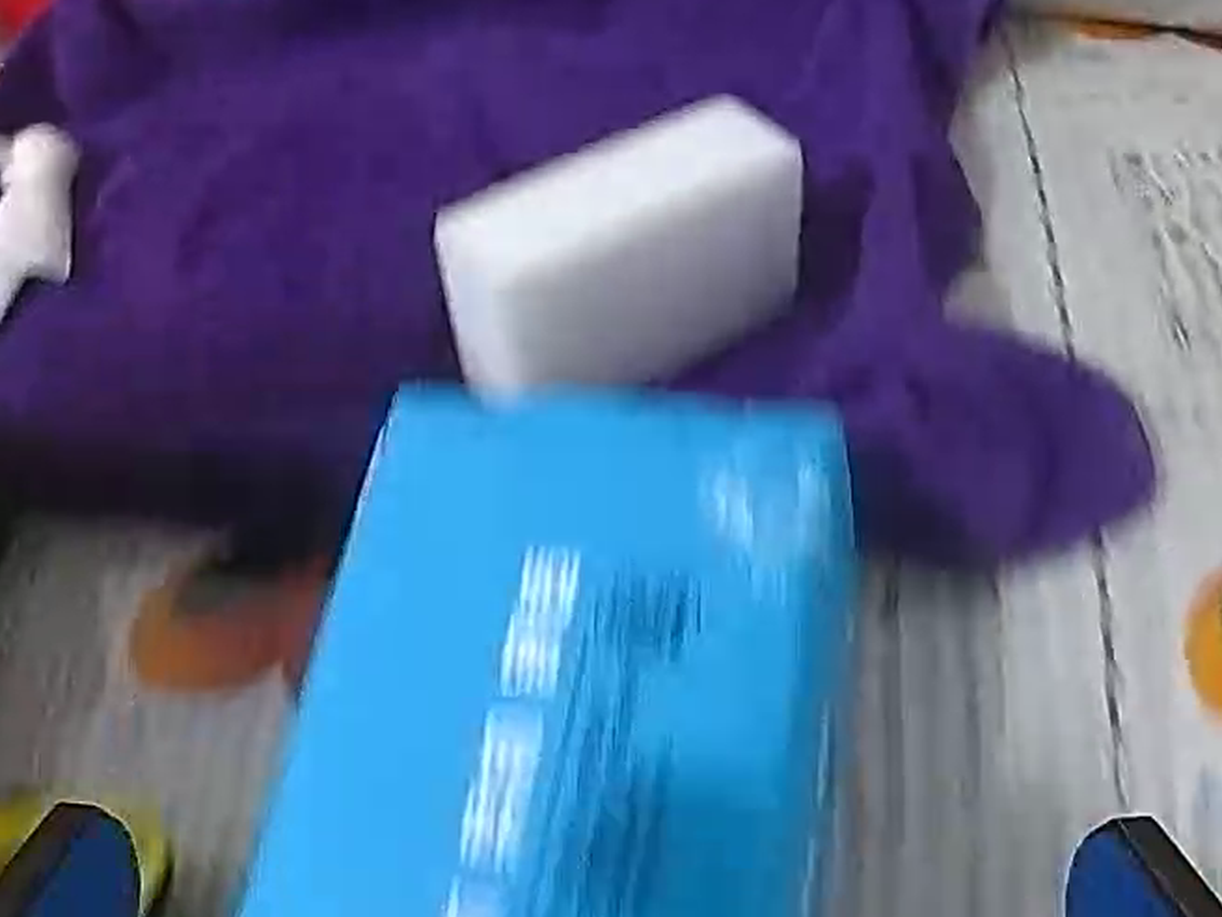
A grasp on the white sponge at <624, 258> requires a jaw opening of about 0.055 m.
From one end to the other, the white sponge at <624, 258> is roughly 0.084 m.
